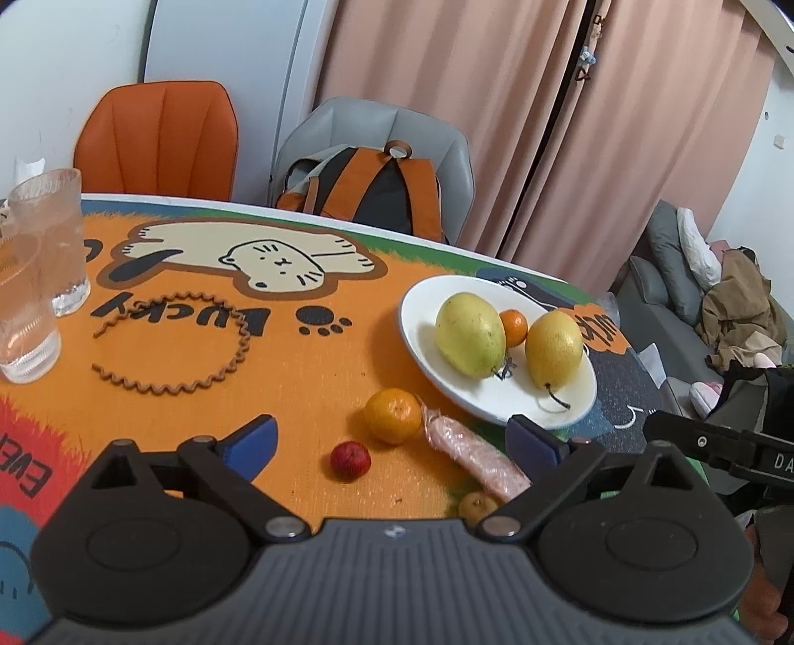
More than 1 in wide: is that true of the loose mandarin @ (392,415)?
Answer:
Yes
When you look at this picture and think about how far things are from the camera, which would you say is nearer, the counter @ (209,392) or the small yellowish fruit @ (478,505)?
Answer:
The small yellowish fruit is closer to the camera.
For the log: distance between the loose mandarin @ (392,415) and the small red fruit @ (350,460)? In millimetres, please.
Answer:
About 43 mm apart.
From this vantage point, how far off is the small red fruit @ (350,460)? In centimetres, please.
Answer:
Maybe 22 cm.
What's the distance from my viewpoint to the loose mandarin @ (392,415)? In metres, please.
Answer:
Roughly 0.24 m from the viewpoint.
